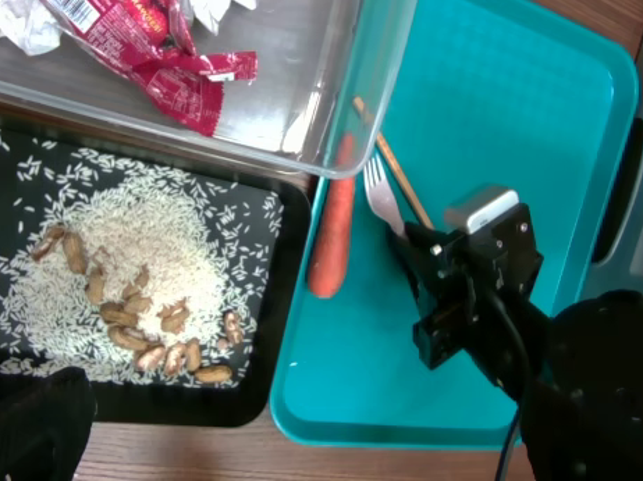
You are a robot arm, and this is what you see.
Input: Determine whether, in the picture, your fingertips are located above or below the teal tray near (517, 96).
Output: The fingertips appear below the teal tray near (517, 96) in the picture.
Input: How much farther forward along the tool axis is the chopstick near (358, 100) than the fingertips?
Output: 24.4 cm more.
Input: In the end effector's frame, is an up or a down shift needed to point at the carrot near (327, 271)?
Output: It's down.
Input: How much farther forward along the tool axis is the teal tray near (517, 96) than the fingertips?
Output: 35.5 cm more.
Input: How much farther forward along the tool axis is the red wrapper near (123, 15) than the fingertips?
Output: 22.6 cm more.
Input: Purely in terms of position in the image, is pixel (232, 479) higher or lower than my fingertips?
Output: Pixel (232, 479) is lower in the image.
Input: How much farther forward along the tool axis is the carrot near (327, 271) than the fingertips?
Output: 23.1 cm more.
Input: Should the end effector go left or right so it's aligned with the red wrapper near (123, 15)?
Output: Left, I think.
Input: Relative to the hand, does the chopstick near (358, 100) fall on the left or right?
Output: Right, no doubt.
